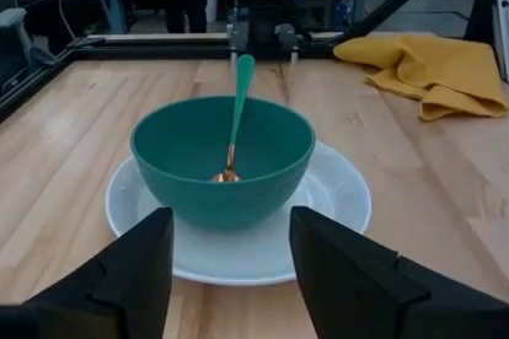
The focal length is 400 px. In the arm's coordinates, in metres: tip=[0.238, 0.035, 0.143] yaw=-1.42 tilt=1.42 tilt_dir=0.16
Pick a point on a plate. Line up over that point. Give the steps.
Plate: at (239, 257)
Spot straight below the gripper: below the image
Error right in the image ~ 0.015 m
Error up in the image ~ 0.147 m
Image right, in the arm's axes = (cos(yaw), sin(yaw)) = (cos(-1.42), sin(-1.42)) = (0.150, -0.989)
Image up, in the arm's axes = (-sin(yaw), cos(yaw)) = (0.989, 0.150)
Move = error right * image right + error up * image up = 0.015 * (0.150, -0.989) + 0.147 * (0.989, 0.150) = (0.148, 0.007) m
New position = tip + move = (0.238, 0.035) + (0.148, 0.007) = (0.386, 0.042) m
Distance to move = sqrt(0.148**2 + 0.007**2) = 0.148 m
Lined up already (within 0.02 m)? 0.148 >= 0.02, so no
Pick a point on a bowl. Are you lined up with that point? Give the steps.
Bowl: at (181, 134)
Spot straight below the gripper: below the image
Error right in the image ~ -0.032 m
Error up in the image ~ 0.259 m
Image right, in the arm's axes = (cos(yaw), sin(yaw)) = (cos(-1.42), sin(-1.42)) = (0.150, -0.989)
Image up, in the arm's axes = (-sin(yaw), cos(yaw)) = (0.989, 0.150)
Move = error right * image right + error up * image up = -0.032 * (0.150, -0.989) + 0.259 * (0.989, 0.150) = (0.251, 0.070) m
New position = tip + move = (0.238, 0.035) + (0.251, 0.070) = (0.489, 0.105) m
Distance to move = sqrt(0.251**2 + 0.070**2) = 0.261 m
Lined up (within 0.02 m)? 0.261 >= 0.02, so no
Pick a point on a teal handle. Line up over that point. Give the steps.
Teal handle: at (244, 65)
Spot straight below the gripper: below the image
Error right in the image ~ 0.030 m
Error up in the image ~ 0.297 m
Image right, in the arm's axes = (cos(yaw), sin(yaw)) = (cos(-1.42), sin(-1.42)) = (0.150, -0.989)
Image up, in the arm's axes = (-sin(yaw), cos(yaw)) = (0.989, 0.150)
Move = error right * image right + error up * image up = 0.030 * (0.150, -0.989) + 0.297 * (0.989, 0.150) = (0.298, 0.015) m
New position = tip + move = (0.238, 0.035) + (0.298, 0.015) = (0.536, 0.050) m
Distance to move = sqrt(0.298**2 + 0.015**2) = 0.298 m
Lined up already (within 0.02 m)? 0.298 >= 0.02, so no
